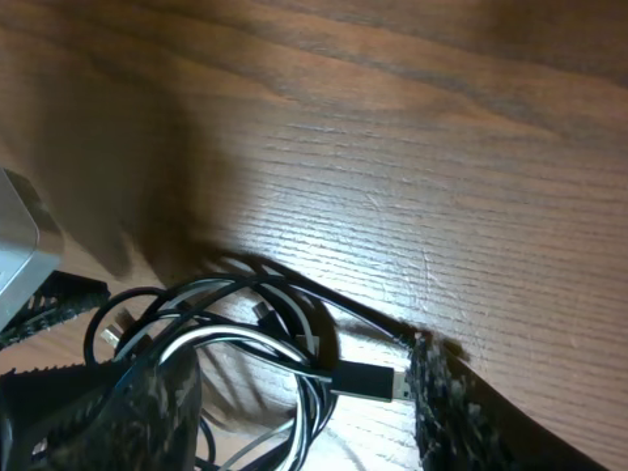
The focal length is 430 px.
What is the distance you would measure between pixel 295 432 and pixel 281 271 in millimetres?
83

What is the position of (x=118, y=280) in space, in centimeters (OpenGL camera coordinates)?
(-11.2, -2.6, -23.9)

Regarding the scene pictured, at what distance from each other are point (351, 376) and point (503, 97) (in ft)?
0.45

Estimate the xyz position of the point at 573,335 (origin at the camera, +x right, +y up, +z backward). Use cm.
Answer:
(10.7, -4.2, -18.0)

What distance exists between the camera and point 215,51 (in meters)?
0.18

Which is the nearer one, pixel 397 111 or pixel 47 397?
pixel 47 397

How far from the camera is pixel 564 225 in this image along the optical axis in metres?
0.17

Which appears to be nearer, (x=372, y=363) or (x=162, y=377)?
(x=162, y=377)

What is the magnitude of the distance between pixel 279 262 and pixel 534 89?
12.8 centimetres

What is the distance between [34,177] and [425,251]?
0.712 ft

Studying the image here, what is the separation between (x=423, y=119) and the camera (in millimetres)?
170

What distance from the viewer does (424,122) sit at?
0.17m

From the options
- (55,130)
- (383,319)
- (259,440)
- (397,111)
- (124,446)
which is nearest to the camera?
(124,446)

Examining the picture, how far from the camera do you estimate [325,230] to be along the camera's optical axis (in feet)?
0.64

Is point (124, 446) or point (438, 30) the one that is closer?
point (124, 446)

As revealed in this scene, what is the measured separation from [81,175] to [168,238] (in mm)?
60

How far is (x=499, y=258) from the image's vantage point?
17.8cm

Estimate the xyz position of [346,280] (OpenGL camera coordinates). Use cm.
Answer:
(1.5, -2.1, -20.0)

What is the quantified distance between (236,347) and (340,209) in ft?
0.31

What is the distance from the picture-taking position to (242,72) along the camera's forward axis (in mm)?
184

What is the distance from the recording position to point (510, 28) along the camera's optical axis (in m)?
0.15

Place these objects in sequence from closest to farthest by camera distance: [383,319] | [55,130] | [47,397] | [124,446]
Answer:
[124,446] → [47,397] → [383,319] → [55,130]

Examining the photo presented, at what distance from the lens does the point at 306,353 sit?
20.5cm
